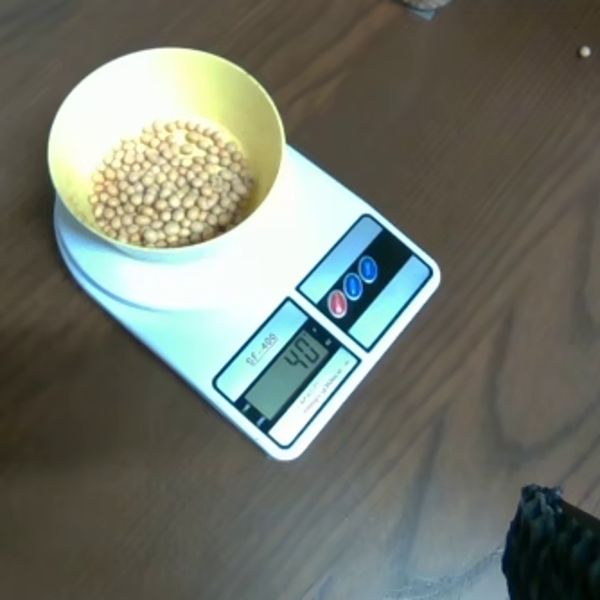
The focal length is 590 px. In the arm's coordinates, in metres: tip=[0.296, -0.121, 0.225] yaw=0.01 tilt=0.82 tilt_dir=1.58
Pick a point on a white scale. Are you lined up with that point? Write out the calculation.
White scale: pixel (272, 320)
Going straight down, the gripper lands at: (230, 539)
Offset right in the image ≈ 0.023 m
Offset up in the image ≈ 0.116 m
Image right, in the arm's axes = (cos(yaw), sin(yaw)) = (cos(0.01), sin(0.01)) = (1.000, 0.010)
Image up, in the arm's axes = (-sin(yaw), cos(yaw)) = (-0.010, 1.000)
Move = offset right * image right + offset up * image up = 0.023 * (1.000, 0.010) + 0.116 * (-0.010, 1.000) = (0.022, 0.116) m
Goal = tip + move = (0.296, -0.121) + (0.022, 0.116) = (0.318, -0.005) m
Distance to move = sqrt(0.022^2 + 0.116^2) = 0.118 m
Lined up (within 0.02 m)? 0.118 >= 0.02, so no
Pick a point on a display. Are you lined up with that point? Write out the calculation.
Display: pixel (291, 369)
Going straight down, the gripper lands at: (230, 539)
Offset right in the image ≈ 0.034 m
Offset up in the image ≈ 0.089 m
Image right, in the arm's axes = (cos(yaw), sin(yaw)) = (cos(0.01), sin(0.01)) = (1.000, 0.010)
Image up, in the arm's axes = (-sin(yaw), cos(yaw)) = (-0.010, 1.000)
Move = offset right * image right + offset up * image up = 0.034 * (1.000, 0.010) + 0.089 * (-0.010, 1.000) = (0.033, 0.089) m
Goal = tip + move = (0.296, -0.121) + (0.033, 0.089) = (0.329, -0.032) m
Distance to move = sqrt(0.033^2 + 0.089^2) = 0.095 m
Lined up (within 0.02 m)? 0.095 >= 0.02, so no
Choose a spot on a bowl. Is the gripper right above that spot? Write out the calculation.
Bowl: pixel (160, 83)
Going straight down, the gripper lands at: (230, 539)
Offset right in the image ≈ -0.041 m
Offset up in the image ≈ 0.237 m
Image right, in the arm's axes = (cos(yaw), sin(yaw)) = (cos(0.01), sin(0.01)) = (1.000, 0.010)
Image up, in the arm's axes = (-sin(yaw), cos(yaw)) = (-0.010, 1.000)
Move = offset right * image right + offset up * image up = -0.041 * (1.000, 0.010) + 0.237 * (-0.010, 1.000) = (-0.043, 0.237) m
Goal = tip + move = (0.296, -0.121) + (-0.043, 0.237) = (0.253, 0.116) m
Distance to move = sqrt((-0.043)^2 + 0.237^2) = 0.241 m
Lined up (within 0.02 m)? 0.241 >= 0.02, so no
